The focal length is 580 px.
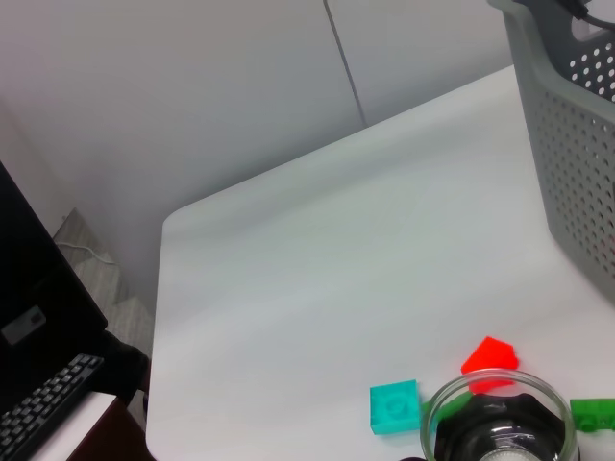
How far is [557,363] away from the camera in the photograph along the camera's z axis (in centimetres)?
36.7

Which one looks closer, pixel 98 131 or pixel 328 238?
pixel 328 238

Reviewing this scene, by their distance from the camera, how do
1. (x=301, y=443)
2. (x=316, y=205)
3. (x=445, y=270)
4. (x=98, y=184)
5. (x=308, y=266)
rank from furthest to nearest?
(x=98, y=184) → (x=316, y=205) → (x=308, y=266) → (x=445, y=270) → (x=301, y=443)

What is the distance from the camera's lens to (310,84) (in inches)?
29.48

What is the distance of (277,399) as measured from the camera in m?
0.428

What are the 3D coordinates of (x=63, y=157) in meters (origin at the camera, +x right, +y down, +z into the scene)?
(-0.306, -0.093, 0.720)

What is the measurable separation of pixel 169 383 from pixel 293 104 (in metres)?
0.409

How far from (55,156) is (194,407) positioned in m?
0.415

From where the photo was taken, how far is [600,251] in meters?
0.364

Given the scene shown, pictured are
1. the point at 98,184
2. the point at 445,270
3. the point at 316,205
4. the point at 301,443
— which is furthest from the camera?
the point at 98,184

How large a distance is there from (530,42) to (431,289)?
20.2cm

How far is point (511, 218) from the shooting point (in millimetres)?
498

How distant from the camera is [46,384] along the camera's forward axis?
868mm

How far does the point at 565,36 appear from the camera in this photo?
1.377 feet

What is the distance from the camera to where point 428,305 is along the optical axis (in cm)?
45.0

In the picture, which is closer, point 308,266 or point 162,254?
point 308,266

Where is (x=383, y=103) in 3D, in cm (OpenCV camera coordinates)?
(9.4, -17.4, 78.2)

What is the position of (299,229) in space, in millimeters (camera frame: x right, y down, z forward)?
(-15, -4, 612)

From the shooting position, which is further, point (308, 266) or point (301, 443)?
point (308, 266)

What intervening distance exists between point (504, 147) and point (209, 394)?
0.375 meters

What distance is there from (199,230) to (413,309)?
0.327 metres

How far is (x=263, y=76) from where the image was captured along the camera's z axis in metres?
0.731

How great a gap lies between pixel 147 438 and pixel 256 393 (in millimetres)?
90
